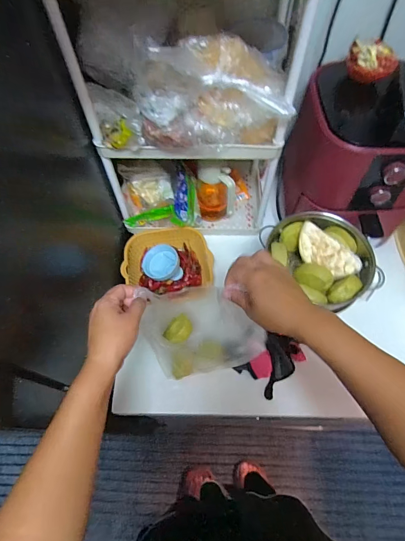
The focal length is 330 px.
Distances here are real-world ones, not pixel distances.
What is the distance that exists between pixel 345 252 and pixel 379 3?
1.382 feet

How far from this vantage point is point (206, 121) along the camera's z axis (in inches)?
20.14

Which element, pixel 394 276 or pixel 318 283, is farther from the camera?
pixel 394 276

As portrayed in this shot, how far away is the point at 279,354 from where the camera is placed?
641 mm

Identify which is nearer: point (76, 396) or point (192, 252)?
point (76, 396)

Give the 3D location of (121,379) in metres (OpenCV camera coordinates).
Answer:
(-0.159, 0.214, 0.638)

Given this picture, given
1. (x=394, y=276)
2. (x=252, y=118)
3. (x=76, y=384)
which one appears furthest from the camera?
(x=394, y=276)

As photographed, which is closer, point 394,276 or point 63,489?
point 63,489

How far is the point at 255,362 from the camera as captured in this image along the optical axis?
628 mm

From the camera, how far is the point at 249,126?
1.711 ft

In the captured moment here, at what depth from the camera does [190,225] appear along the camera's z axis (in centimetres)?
74.3

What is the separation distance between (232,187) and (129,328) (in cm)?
41.3

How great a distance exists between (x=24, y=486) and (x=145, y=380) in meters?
0.339

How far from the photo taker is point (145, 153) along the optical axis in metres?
0.569

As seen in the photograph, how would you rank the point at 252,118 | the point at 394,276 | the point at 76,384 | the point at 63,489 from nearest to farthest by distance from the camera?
the point at 63,489
the point at 76,384
the point at 252,118
the point at 394,276

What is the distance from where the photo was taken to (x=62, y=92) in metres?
0.510

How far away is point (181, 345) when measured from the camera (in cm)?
58.9

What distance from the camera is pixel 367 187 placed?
1.864 ft

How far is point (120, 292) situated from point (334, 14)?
57.6 centimetres

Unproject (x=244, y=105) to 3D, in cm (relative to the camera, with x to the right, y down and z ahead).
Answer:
(6.6, -25.5, 50.5)

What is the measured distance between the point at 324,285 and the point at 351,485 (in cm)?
41.7

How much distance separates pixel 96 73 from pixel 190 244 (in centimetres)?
37.7

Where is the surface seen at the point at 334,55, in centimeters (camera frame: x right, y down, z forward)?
(24.4, -39.7, 60.2)
